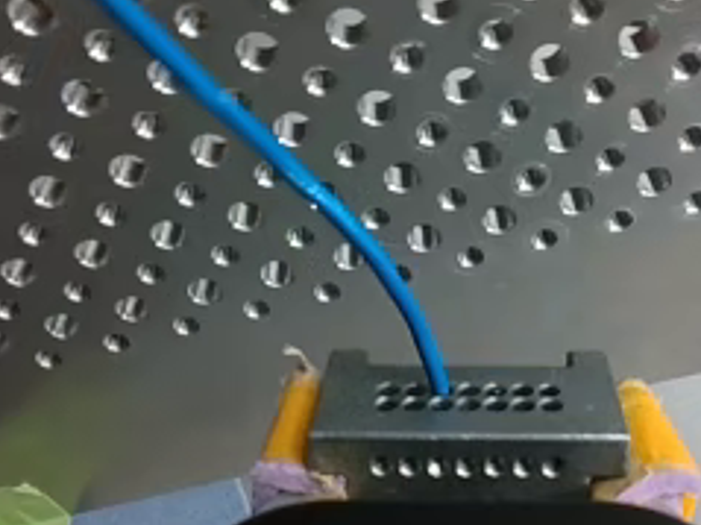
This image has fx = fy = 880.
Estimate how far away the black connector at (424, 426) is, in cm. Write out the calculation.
True span ≈ 4.0 cm
Opposite edges: (312, 426), (626, 426)
Span in the image = 626 - 312 = 314 px
Depth = focal length · true span / span in the image = 880 · 4.0 / 314 = 11.2 cm
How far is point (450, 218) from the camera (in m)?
0.224
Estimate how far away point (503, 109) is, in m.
0.206
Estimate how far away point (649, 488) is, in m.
0.114
